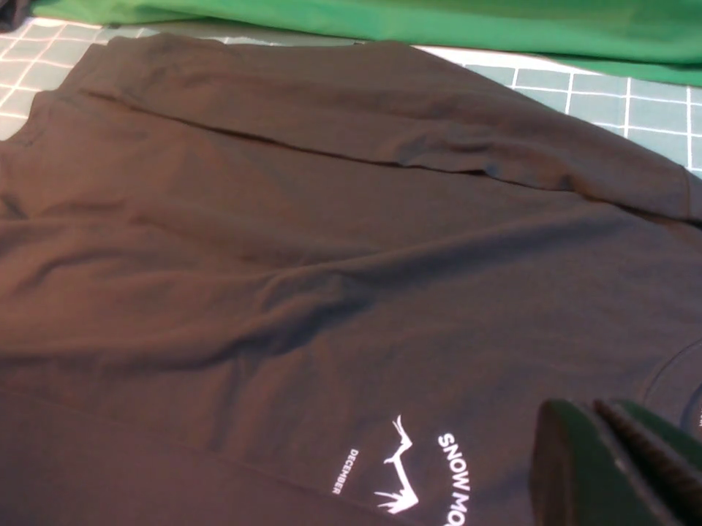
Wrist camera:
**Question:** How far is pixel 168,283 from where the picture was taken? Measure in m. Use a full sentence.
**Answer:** Relative to the camera, pixel 168,283 sits at a depth of 0.485 m.

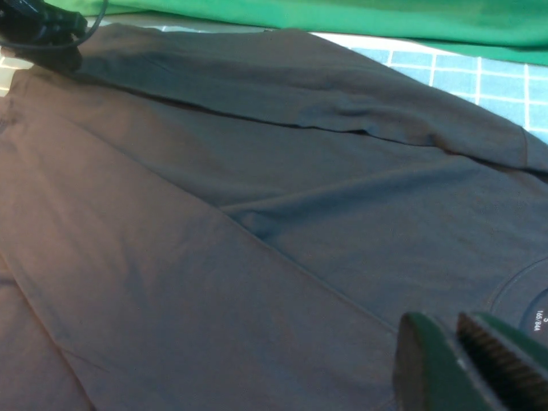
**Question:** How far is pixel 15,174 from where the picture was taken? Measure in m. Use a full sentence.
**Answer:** Relative to the camera, pixel 15,174 sits at a depth of 0.533 m.

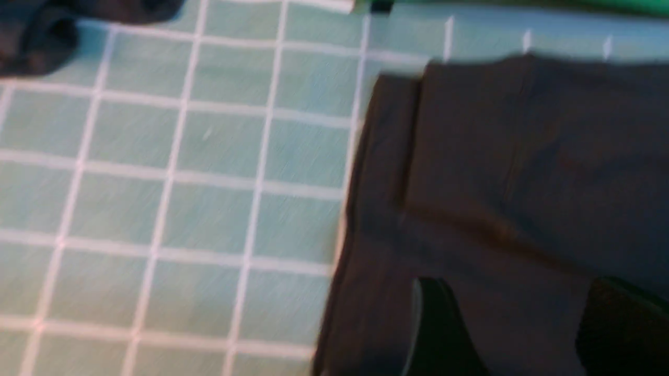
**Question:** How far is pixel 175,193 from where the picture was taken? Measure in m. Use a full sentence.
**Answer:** Relative to the camera, pixel 175,193 sits at a depth of 0.251 m.

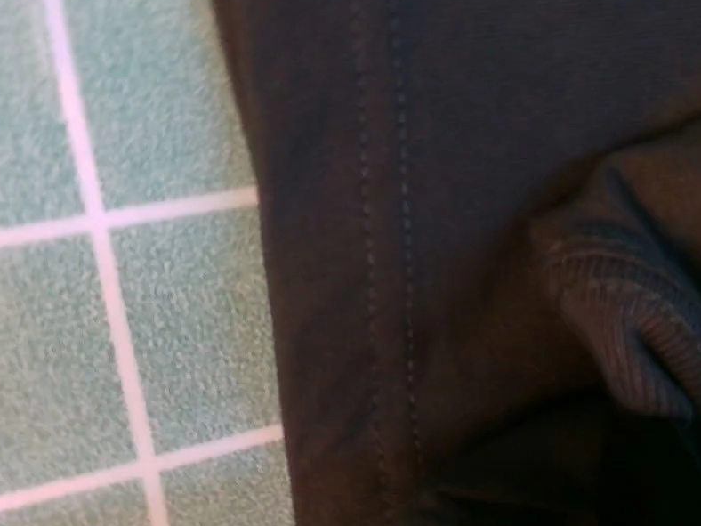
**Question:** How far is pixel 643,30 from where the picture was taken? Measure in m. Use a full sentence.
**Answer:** Relative to the camera, pixel 643,30 sits at a depth of 0.130 m.

